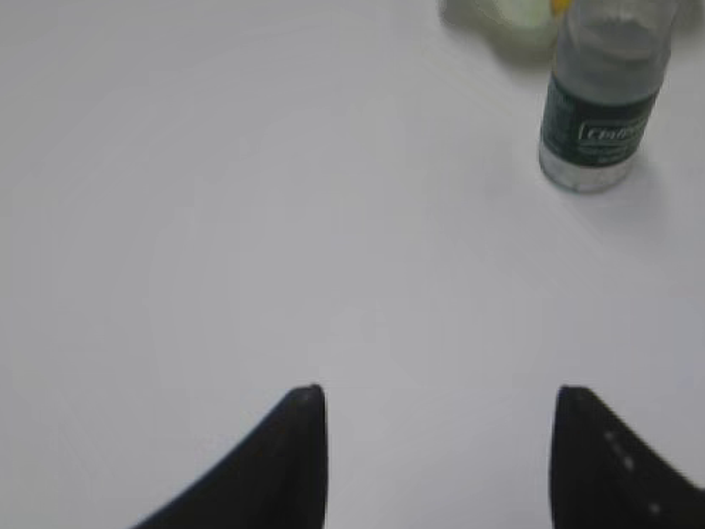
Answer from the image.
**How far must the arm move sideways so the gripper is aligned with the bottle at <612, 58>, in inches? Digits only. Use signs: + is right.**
3.6

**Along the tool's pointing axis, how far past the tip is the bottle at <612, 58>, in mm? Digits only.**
261

